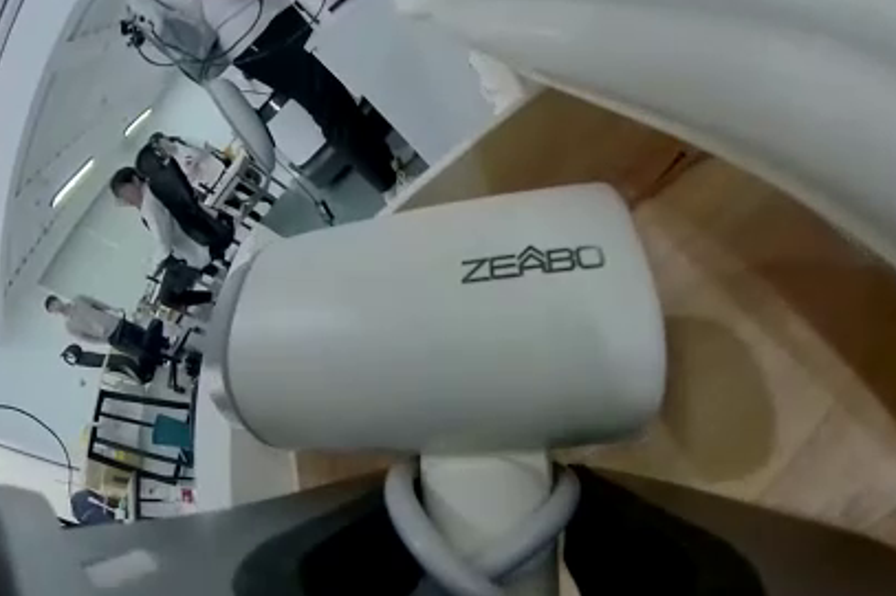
Input: Give your best guess for how wide the white hair dryer at x=441, y=317 is.
Output: I'd put it at 0.064 m.
Input: The open drawer at x=784, y=381 or the white hair dryer at x=441, y=317, which one's closer?
Output: Looks like the white hair dryer.
